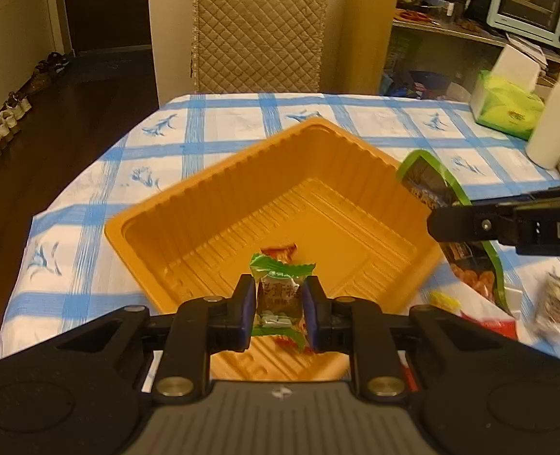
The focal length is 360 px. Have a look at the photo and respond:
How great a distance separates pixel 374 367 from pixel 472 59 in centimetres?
153.9

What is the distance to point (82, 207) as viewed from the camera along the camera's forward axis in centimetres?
37.2

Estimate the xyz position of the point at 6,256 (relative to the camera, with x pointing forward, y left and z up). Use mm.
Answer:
(1153, 1106, -147)

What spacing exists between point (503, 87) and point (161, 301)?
637 mm

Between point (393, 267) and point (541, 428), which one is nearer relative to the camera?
point (541, 428)

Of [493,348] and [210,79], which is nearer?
[493,348]

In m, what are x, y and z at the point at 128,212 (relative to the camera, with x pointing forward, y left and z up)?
(0.289, 0.129, 0.011)

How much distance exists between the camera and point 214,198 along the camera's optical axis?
34.1 cm

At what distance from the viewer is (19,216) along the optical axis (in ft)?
4.262

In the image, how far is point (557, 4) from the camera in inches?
33.69

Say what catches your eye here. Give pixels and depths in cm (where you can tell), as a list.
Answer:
- white bottle [556, 117]: 43.8 cm
- small green-wrapped candy [278, 300]: 14.7 cm
- blurred dark-and-white wrapped sweet [554, 305]: 29.3 cm
- green tissue box [508, 107]: 52.5 cm
- red-ended wrapper [281, 250]
- orange ribbed plastic tray [242, 189]: 36.2 cm

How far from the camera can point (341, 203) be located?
404 millimetres

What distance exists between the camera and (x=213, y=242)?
0.356 metres

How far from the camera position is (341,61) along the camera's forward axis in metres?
1.278

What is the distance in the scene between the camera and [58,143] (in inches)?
65.27

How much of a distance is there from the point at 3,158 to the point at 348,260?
6.695 feet

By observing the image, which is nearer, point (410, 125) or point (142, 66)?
point (410, 125)

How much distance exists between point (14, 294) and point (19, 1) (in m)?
2.546
